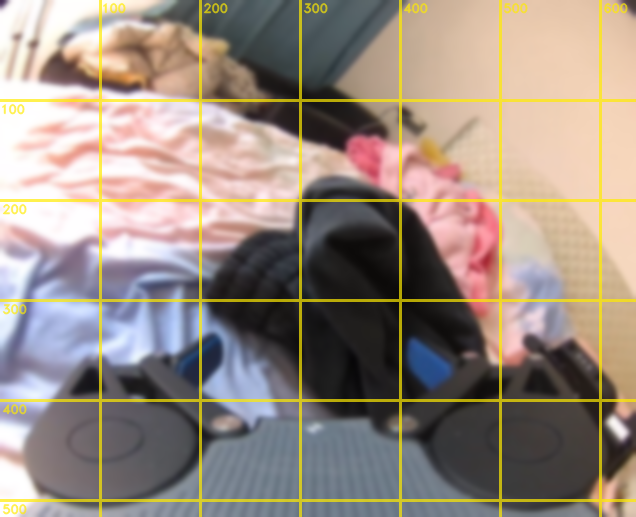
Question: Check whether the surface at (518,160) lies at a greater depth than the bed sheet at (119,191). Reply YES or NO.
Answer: YES

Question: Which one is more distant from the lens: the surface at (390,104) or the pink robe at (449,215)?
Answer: The surface at (390,104)

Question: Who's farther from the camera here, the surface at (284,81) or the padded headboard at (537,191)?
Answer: The surface at (284,81)

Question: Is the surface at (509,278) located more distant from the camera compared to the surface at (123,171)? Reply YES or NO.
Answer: YES

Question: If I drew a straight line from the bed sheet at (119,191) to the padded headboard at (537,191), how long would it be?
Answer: 1221 mm

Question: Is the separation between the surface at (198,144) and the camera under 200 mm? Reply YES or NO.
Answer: NO

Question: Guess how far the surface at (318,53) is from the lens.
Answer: 1422 mm

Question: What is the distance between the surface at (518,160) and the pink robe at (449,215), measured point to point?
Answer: 716 mm

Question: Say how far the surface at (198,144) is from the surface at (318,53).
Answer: 1579 mm

